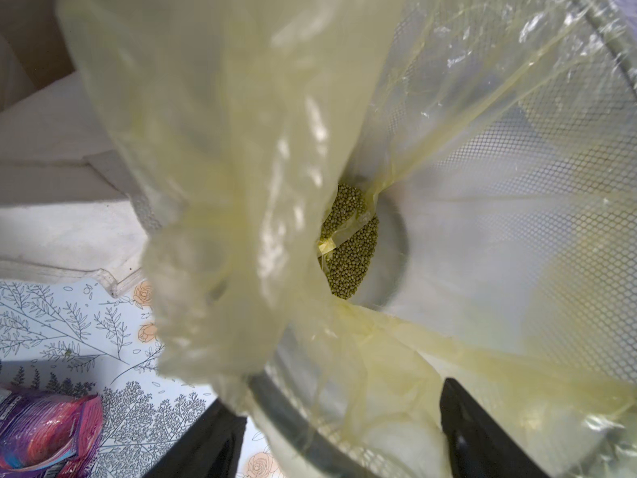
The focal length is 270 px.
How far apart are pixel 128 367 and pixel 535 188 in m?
0.410

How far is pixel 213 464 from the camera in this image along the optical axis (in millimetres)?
76

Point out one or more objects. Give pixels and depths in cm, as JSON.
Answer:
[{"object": "yellow-lined bin", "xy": [602, 256], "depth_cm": 15.0}, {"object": "mung beans", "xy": [349, 243], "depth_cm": 34.4}]

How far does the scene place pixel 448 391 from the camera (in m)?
0.086

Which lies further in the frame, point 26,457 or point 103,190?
point 26,457

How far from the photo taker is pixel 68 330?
0.987ft

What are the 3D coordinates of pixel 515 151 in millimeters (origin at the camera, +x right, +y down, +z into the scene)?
(141, -59, 183)

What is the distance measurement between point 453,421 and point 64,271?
29.1cm

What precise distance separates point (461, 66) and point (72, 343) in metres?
0.416

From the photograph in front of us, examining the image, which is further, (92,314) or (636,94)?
(92,314)

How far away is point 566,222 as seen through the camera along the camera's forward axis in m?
0.169

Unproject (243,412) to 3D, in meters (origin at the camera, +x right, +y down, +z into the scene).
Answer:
(-0.021, 0.046, 0.080)

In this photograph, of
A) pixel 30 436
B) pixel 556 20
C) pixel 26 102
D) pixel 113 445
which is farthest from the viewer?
pixel 113 445

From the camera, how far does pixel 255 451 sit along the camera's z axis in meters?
0.315

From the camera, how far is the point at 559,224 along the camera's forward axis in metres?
0.174

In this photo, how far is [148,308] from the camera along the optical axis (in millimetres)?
316

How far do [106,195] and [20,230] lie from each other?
0.120m

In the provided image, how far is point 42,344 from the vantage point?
11.64 inches
